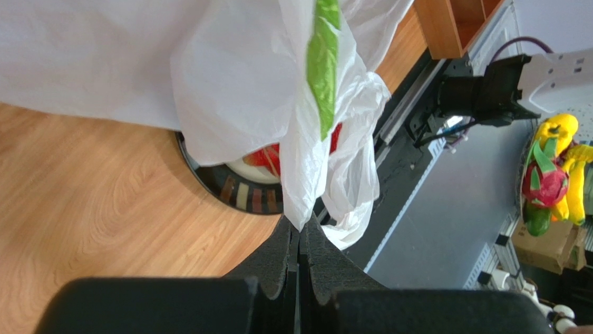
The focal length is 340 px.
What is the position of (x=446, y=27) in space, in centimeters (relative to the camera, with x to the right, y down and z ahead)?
(21.6, -20.1, 49.1)

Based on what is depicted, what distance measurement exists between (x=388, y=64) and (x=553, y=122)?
1.862ft

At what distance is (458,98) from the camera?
0.518 meters

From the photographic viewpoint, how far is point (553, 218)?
82.3 cm

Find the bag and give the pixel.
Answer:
(236, 84)

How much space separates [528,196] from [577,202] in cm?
11.4

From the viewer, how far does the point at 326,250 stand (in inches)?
3.91

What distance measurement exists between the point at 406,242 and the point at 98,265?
1.490ft

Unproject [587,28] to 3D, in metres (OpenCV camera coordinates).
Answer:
(0.568, -0.270, 0.658)

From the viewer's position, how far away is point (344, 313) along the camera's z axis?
3.5 cm

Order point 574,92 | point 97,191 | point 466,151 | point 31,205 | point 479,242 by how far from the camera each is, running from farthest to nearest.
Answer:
point 479,242 → point 466,151 → point 574,92 → point 97,191 → point 31,205

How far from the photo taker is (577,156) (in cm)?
79.1

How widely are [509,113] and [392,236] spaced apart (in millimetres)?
242

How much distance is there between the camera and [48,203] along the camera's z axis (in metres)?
0.260

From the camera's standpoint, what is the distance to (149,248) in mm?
312

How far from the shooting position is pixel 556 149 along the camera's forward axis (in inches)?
29.75

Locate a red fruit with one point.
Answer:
(272, 157)

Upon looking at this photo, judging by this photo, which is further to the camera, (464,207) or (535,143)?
(535,143)

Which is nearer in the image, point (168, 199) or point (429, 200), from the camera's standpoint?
point (168, 199)
